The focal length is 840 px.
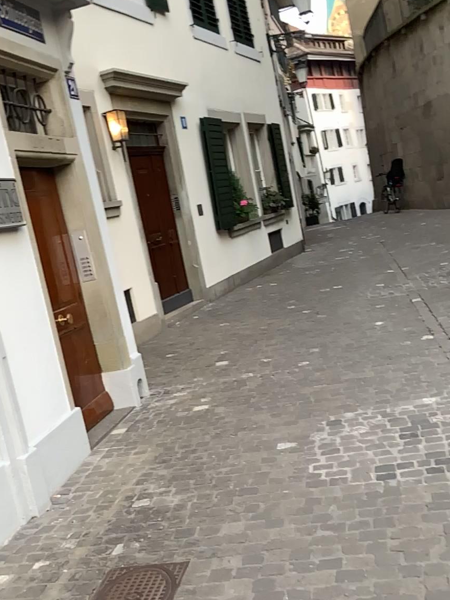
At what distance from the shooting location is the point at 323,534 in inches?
134

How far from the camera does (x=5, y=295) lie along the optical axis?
14.8ft

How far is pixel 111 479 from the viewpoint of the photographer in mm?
4597

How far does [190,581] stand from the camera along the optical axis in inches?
126

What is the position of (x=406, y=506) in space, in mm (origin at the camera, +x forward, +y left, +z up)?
(3530, -769, -879)

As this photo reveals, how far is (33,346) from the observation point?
15.5ft

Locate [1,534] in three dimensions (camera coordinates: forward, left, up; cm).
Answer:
(397, 109, -115)

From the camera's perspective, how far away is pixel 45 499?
14.4 feet

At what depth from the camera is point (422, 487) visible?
371 centimetres

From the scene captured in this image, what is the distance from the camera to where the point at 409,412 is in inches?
189

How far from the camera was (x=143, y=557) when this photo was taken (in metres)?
3.48
